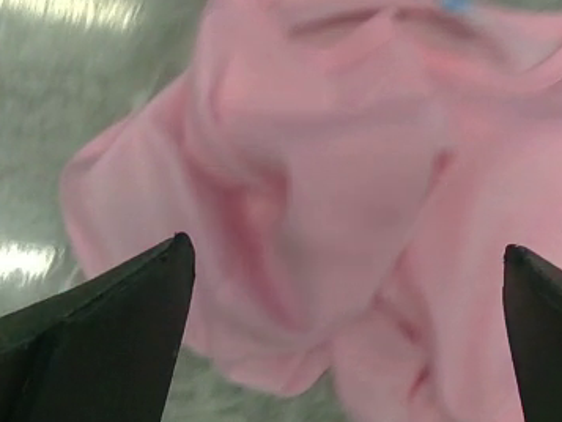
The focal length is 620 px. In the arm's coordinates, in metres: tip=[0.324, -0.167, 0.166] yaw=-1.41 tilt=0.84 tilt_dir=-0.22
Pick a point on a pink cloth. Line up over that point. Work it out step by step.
Pink cloth: at (353, 147)
Where the gripper would land: (242, 188)
Gap right in the picture ≈ 0.032 m
Gap up in the picture ≈ 0.021 m
Picture right, in the arm's axes = (cos(yaw), sin(yaw)) = (cos(-1.41), sin(-1.41)) = (0.160, -0.987)
Picture up, in the arm's axes = (-sin(yaw), cos(yaw)) = (0.987, 0.160)
Move = gap right · picture right + gap up · picture up = 0.032 · (0.160, -0.987) + 0.021 · (0.987, 0.160) = (0.026, -0.028) m
Target = tip + move = (0.324, -0.167) + (0.026, -0.028) = (0.350, -0.195) m
Distance to move = √(0.026² + (-0.028)²) = 0.038 m
Lined up before the move (within 0.02 m)? 0.038 ≥ 0.02, so no
